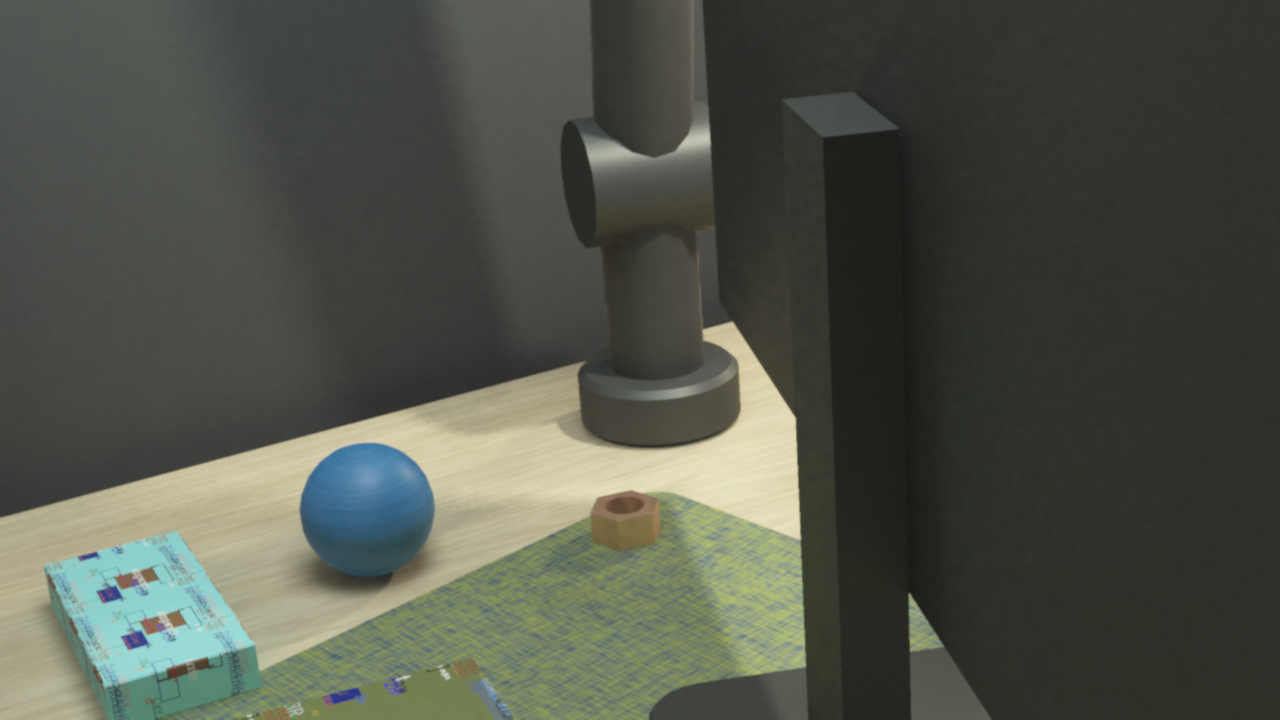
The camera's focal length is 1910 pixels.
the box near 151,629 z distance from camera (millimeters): 871
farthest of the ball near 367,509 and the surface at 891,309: ball near 367,509
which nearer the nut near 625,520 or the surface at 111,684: surface at 111,684
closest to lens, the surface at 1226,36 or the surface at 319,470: surface at 1226,36
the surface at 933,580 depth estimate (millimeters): 636
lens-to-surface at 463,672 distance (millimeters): 803
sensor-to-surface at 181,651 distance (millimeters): 849
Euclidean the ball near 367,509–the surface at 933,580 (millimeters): 364
